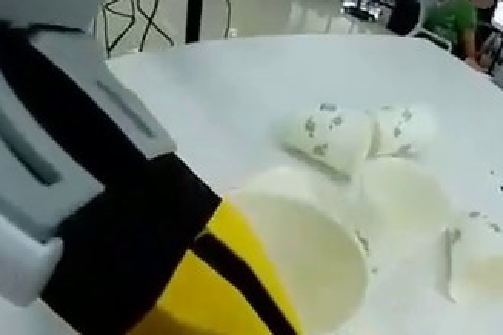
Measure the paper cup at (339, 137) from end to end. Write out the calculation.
True size ~ 8.2 cm
Endpoints: (297, 115), (368, 152)
Size in pixels = sqrt((368 - 297)**2 + (152 - 115)**2) = 80 px
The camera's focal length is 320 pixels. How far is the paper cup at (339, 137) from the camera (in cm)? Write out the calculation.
Depth = focal length * true size / size in pixels = 320 * 8.2 / 80 = 32.8 cm
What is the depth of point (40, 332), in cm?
16.6
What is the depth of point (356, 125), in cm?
30.6
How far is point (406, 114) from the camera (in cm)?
34.2
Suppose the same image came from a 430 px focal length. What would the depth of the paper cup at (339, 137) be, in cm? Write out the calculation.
Depth = focal length * true size / size in pixels = 430 * 8.2 / 80 = 44.1 cm
